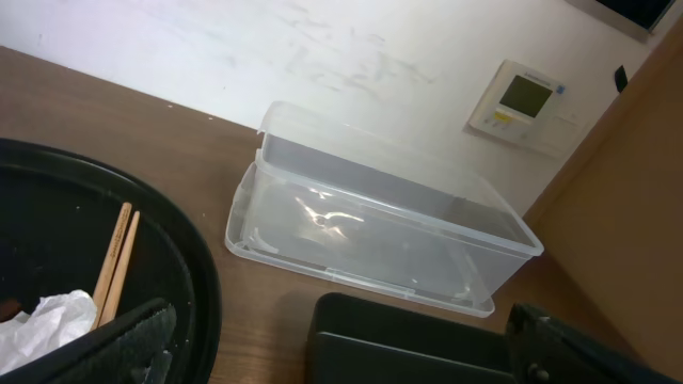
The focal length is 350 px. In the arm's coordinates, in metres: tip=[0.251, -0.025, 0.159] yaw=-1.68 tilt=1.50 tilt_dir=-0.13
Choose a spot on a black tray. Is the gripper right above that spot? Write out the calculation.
Black tray: at (65, 192)
Spot straight below the gripper: below the image
Gap right in the image: about -0.209 m
Gap up in the image: about 0.208 m
Image right, in the arm's axes = (cos(yaw), sin(yaw)) = (cos(-1.68), sin(-1.68)) = (-0.109, -0.994)
Image up, in the arm's axes = (-sin(yaw), cos(yaw)) = (0.994, -0.109)
Move = gap right * image right + gap up * image up = -0.209 * (-0.109, -0.994) + 0.208 * (0.994, -0.109) = (0.230, 0.185) m
Target = tip + move = (0.251, -0.025) + (0.230, 0.185) = (0.481, 0.160) m
Distance to move = sqrt(0.230^2 + 0.185^2) = 0.295 m
Lined up (within 0.02 m)? 0.295 >= 0.02, so no
